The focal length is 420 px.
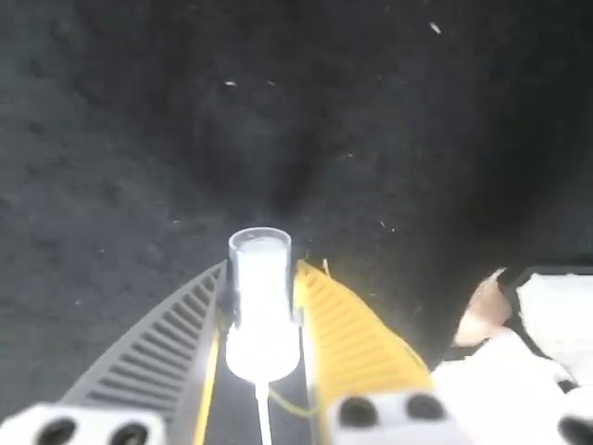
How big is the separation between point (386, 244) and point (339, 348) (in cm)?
6.7

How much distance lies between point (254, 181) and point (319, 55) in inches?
1.79

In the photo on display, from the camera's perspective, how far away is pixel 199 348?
0.100m

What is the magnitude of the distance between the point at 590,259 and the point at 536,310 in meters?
0.029

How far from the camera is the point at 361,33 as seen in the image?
0.127 m

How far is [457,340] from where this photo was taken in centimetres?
18.4

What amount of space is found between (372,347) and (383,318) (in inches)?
3.23

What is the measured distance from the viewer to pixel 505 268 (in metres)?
0.168

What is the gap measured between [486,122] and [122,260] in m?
0.138

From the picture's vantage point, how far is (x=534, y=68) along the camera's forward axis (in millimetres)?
134

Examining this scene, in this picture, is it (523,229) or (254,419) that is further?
(254,419)

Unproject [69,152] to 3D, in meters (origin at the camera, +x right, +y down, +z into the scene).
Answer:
(-0.071, -0.022, 0.139)

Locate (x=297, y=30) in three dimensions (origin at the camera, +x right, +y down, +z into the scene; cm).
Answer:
(0.4, -5.6, 12.5)

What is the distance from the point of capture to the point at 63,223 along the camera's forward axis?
151 millimetres

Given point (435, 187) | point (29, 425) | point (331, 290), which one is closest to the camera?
point (29, 425)

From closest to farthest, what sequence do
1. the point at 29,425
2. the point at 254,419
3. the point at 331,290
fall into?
1. the point at 29,425
2. the point at 331,290
3. the point at 254,419

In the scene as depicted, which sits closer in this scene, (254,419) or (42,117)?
(42,117)

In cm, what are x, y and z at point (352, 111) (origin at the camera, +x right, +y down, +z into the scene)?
(2.1, -3.4, 13.5)

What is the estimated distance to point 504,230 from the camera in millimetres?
160

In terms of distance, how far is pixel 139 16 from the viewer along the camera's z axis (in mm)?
122

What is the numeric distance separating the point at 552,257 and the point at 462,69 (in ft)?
0.284

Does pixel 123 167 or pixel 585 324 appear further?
pixel 585 324

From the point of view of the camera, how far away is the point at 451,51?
13.0 cm
